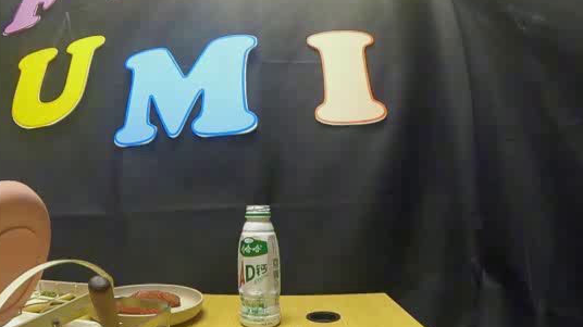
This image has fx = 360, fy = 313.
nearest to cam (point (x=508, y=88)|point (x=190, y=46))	point (x=508, y=88)
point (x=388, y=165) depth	755 mm
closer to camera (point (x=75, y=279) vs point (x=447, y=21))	point (x=75, y=279)
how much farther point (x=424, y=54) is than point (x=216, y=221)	112 mm
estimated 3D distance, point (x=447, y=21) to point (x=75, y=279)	1233 mm
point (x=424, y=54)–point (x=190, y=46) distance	574 mm
